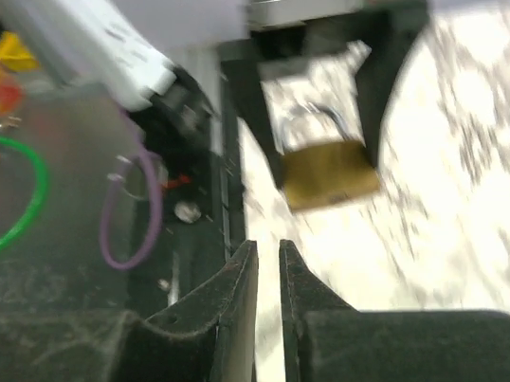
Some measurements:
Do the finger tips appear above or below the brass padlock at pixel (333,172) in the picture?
Below
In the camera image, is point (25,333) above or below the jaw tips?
Below
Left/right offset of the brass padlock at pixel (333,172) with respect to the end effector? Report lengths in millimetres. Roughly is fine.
Right: 41 mm
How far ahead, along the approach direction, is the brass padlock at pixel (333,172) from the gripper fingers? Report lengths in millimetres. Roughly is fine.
101 mm
